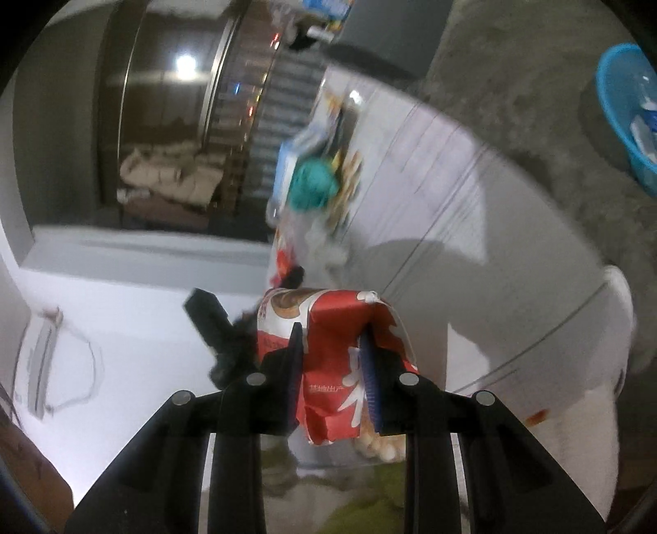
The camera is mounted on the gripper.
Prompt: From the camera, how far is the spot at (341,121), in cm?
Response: It's roughly 27.6 centimeters from the lens.

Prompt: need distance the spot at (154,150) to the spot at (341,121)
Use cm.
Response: Straight line: 235.1 centimeters.

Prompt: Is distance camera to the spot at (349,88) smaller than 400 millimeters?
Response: Yes

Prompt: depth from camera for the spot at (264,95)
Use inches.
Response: 71.7 inches from the camera.

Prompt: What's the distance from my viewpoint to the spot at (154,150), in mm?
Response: Close to 1676 millimeters.

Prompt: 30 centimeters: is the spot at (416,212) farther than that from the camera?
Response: No

